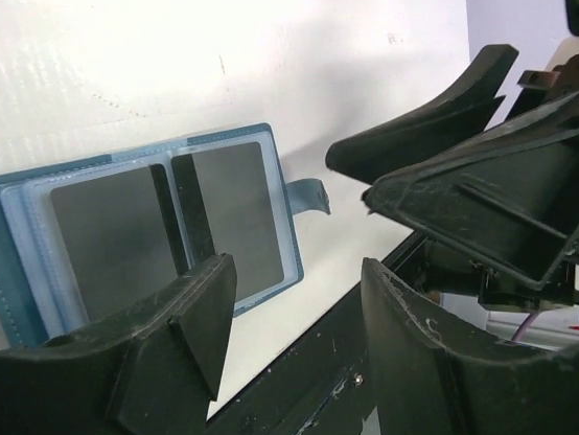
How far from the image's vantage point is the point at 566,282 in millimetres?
362

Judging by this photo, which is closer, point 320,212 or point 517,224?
point 517,224

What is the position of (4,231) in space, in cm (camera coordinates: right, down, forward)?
(-10.4, 0.5, 15.4)

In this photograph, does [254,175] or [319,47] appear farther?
[319,47]

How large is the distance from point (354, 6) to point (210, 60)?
0.18m

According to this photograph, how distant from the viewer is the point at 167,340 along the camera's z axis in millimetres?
83

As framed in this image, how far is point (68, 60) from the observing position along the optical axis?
17.1 centimetres

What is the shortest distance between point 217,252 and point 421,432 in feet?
0.55

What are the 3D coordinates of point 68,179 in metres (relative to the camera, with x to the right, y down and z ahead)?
(-0.087, -0.015, 0.165)

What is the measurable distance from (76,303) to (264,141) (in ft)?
0.44

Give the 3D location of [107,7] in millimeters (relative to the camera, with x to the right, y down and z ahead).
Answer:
(-80, -93, 183)

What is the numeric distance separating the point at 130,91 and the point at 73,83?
0.03m

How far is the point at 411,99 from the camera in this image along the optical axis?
1.443 feet

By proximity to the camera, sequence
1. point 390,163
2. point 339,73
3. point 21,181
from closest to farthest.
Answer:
point 21,181, point 390,163, point 339,73

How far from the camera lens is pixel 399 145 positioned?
21.6 cm

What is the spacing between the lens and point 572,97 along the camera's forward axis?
0.16 metres

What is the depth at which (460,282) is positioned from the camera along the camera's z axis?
17.01 inches

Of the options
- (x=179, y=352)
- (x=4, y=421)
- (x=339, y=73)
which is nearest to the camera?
(x=4, y=421)

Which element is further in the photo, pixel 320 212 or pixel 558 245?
pixel 320 212

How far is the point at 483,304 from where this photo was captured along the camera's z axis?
402 mm

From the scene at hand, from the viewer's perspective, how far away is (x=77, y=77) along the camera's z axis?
0.17 m

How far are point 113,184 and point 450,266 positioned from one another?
0.37 m

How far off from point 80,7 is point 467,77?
0.19 metres
